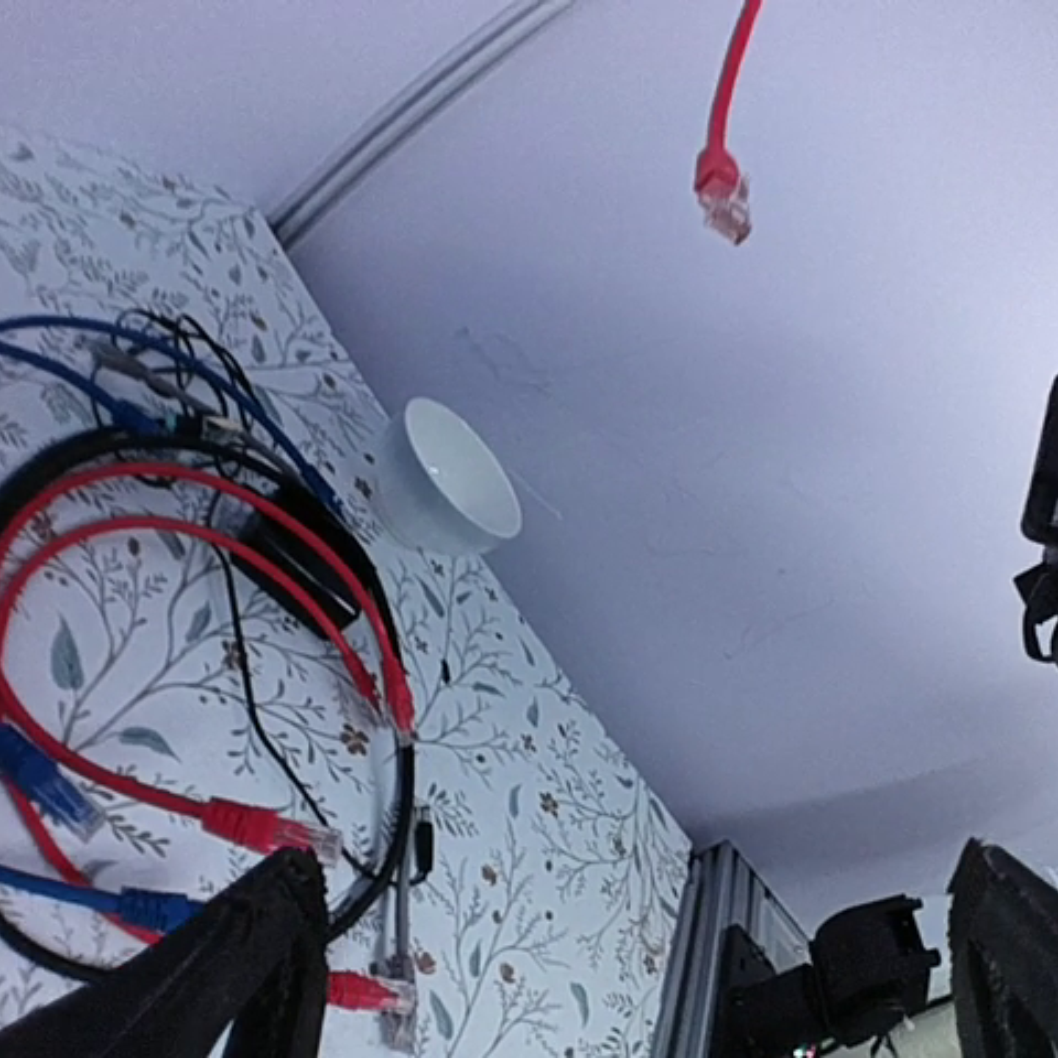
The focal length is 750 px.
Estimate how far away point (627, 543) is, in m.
0.65
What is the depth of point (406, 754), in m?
0.35
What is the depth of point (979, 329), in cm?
57.6
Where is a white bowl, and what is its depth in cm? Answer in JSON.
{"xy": [426, 483], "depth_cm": 45.5}
